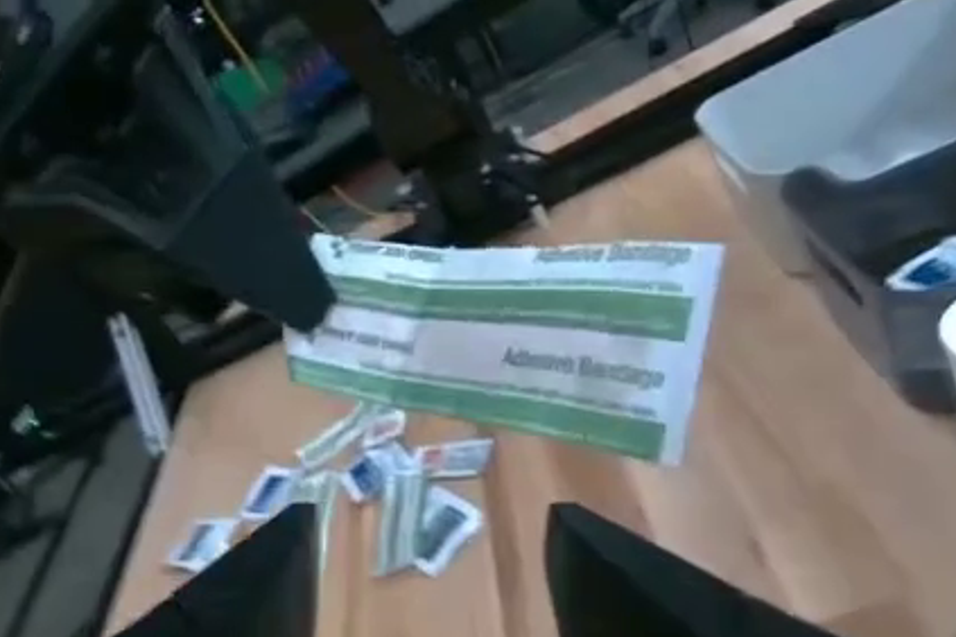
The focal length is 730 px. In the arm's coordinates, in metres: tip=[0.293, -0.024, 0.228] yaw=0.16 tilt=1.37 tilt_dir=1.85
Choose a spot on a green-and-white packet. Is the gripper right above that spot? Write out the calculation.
Green-and-white packet: at (507, 339)
Spot straight below the gripper: below the image
Error right in the image: about 0.017 m
Error up in the image: about 0.037 m
Image right, in the arm's axes = (cos(yaw), sin(yaw)) = (cos(0.16), sin(0.16)) = (0.987, 0.159)
Image up, in the arm's axes = (-sin(yaw), cos(yaw)) = (-0.159, 0.987)
Move = error right * image right + error up * image up = 0.017 * (0.987, 0.159) + 0.037 * (-0.159, 0.987) = (0.011, 0.039) m
Goal = tip + move = (0.293, -0.024) + (0.011, 0.039) = (0.304, 0.015) m
Distance to move = sqrt(0.011^2 + 0.039^2) = 0.041 m
Lined up (within 0.02 m)? 0.041 >= 0.02, so no
